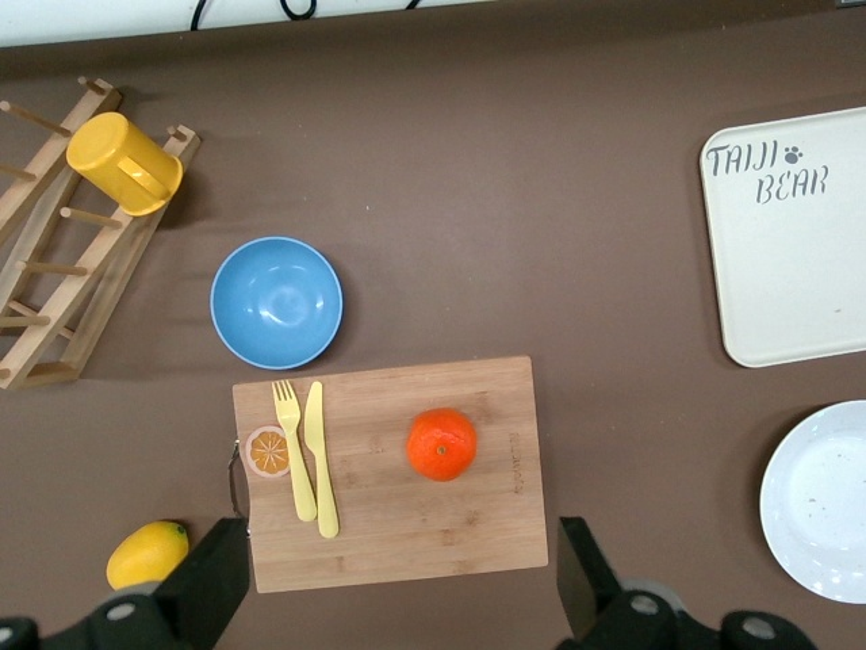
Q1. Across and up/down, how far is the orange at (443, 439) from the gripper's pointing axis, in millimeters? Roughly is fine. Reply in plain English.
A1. The sideways and vertical offset from the gripper's axis to the orange at (443, 439) is 15 mm right and 76 mm down.

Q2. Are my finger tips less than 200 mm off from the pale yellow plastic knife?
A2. no

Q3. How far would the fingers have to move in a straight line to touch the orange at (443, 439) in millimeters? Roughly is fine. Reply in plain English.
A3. From the fingertips, the distance to the orange at (443, 439) comes to 359 mm.

